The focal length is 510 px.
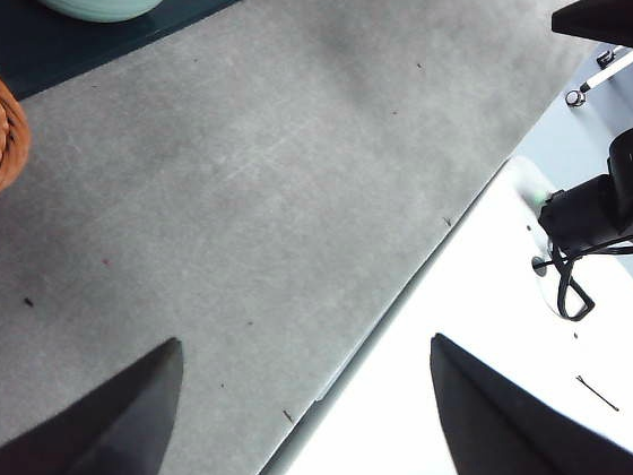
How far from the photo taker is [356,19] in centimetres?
46.7

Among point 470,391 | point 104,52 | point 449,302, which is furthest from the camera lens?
point 449,302

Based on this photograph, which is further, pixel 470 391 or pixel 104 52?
pixel 104 52

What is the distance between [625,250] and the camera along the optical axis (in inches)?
17.20

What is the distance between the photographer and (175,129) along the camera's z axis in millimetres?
336

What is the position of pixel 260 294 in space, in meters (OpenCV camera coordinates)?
(-0.036, 0.037, 0.329)

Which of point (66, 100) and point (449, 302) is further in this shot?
point (449, 302)

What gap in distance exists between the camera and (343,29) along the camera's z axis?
0.454m

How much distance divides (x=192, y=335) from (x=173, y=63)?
0.187 meters

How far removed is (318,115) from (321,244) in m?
0.109

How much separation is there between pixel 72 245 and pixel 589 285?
46.1cm

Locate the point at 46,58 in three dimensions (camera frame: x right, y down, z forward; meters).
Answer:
(-0.162, -0.108, 0.305)

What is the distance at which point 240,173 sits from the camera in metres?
0.351

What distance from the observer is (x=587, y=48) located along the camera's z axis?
2.260ft

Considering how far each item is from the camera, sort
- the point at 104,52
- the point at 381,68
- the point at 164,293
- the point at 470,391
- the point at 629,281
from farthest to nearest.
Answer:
the point at 629,281
the point at 381,68
the point at 104,52
the point at 164,293
the point at 470,391

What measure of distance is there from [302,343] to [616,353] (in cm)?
33.8

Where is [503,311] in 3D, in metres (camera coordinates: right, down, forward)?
(0.156, 0.062, 0.435)

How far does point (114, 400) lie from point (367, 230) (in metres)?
0.313

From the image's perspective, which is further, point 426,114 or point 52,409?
point 426,114

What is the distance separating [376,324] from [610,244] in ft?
0.734

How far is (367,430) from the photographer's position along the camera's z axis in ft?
1.098

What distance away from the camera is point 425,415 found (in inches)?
14.20

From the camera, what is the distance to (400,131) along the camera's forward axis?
0.449 meters
